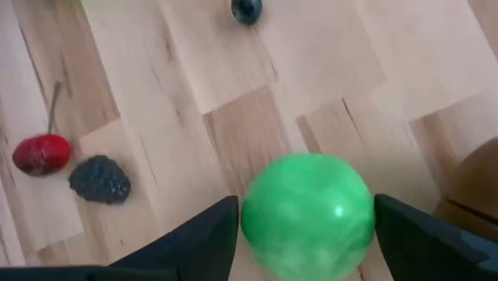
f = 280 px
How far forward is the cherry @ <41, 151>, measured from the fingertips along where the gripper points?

0.041 m

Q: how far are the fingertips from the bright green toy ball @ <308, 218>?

0.018 m

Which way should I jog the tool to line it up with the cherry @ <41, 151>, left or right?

left

